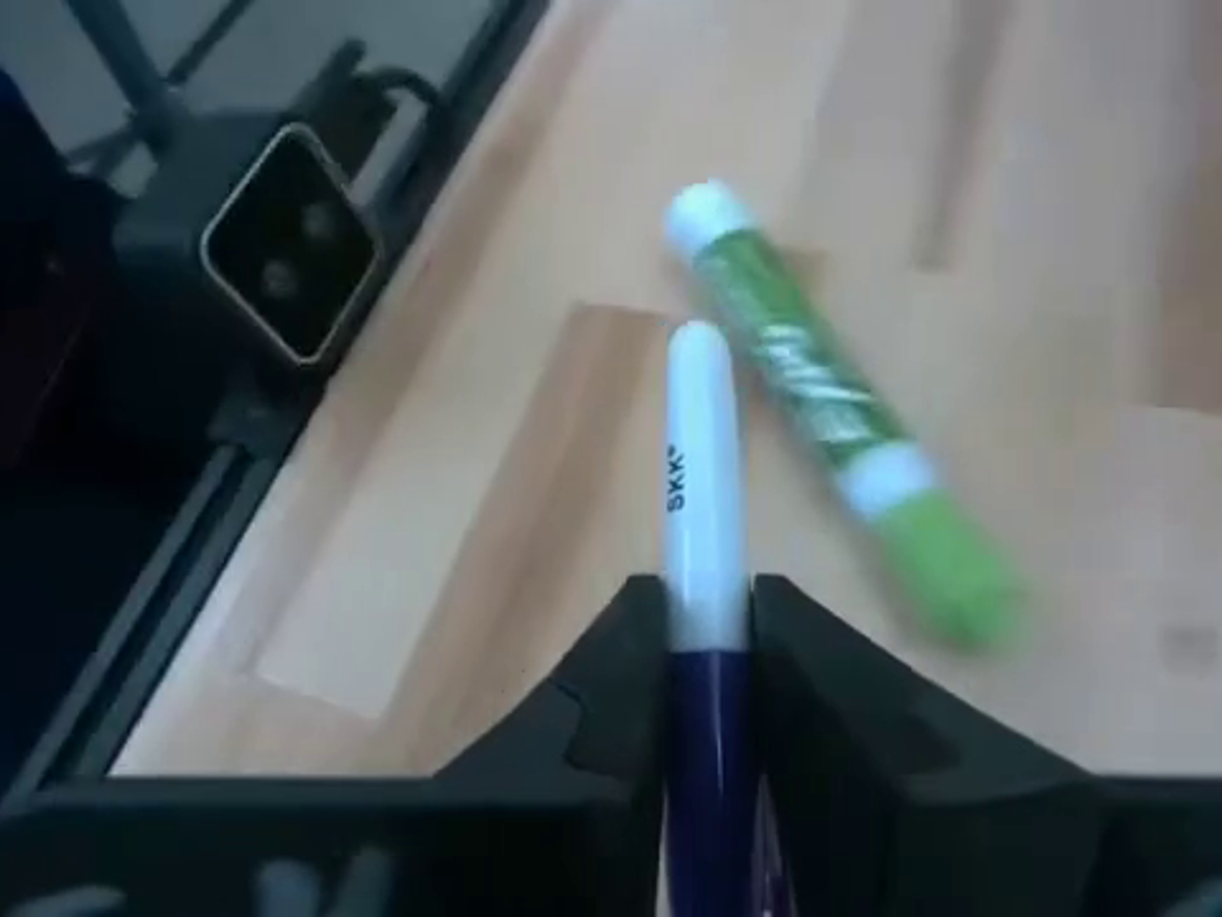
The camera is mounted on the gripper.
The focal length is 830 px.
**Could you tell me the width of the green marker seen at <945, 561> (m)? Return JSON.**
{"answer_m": 0.016}

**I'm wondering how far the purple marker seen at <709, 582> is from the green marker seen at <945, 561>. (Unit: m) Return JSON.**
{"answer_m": 0.068}

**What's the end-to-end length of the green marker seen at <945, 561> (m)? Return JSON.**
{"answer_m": 0.119}

